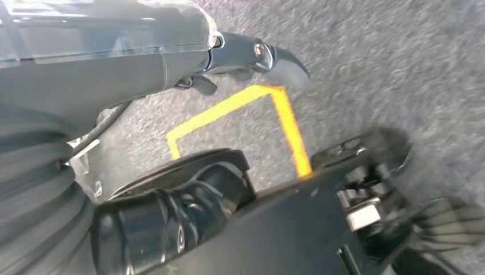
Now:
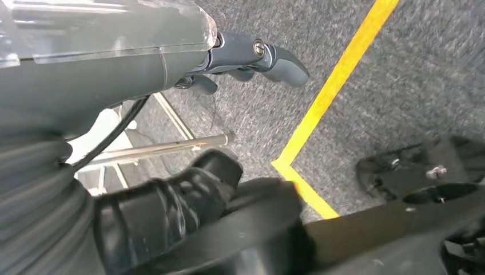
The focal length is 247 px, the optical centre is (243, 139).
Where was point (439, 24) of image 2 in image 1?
[390, 20]
